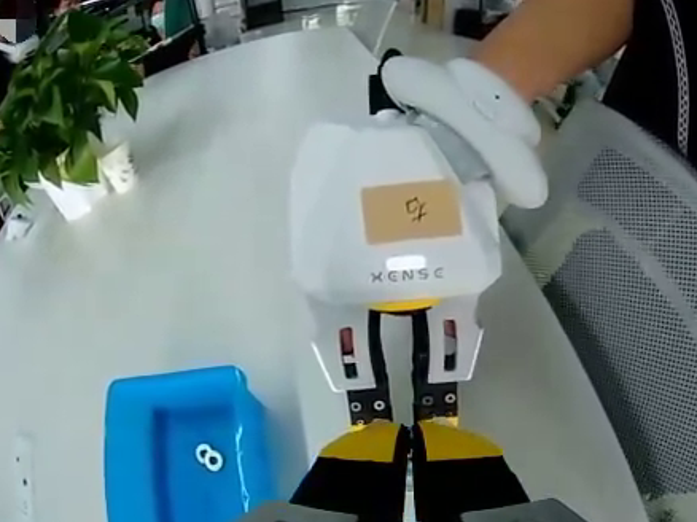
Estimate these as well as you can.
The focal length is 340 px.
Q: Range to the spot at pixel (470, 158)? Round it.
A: 9 centimeters
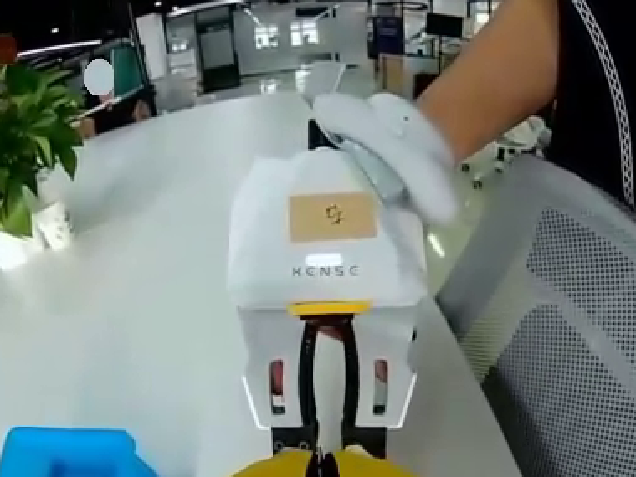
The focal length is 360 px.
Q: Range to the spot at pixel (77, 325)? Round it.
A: 32 centimeters
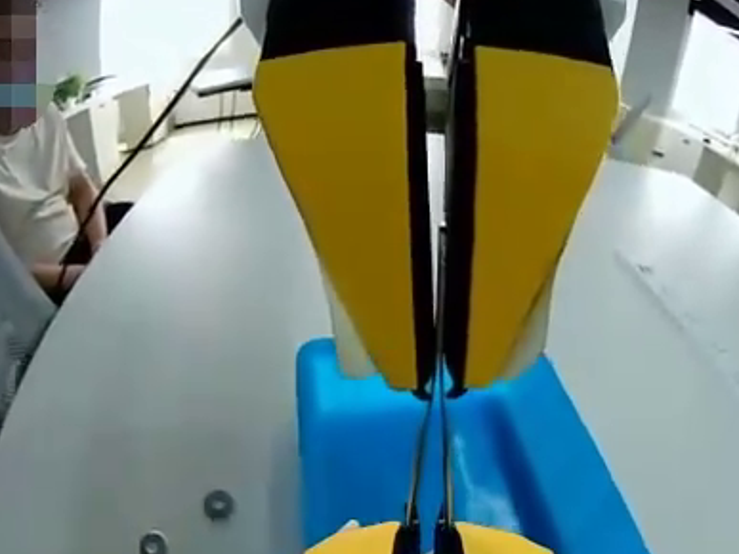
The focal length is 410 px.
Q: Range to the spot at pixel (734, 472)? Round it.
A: 16 centimeters
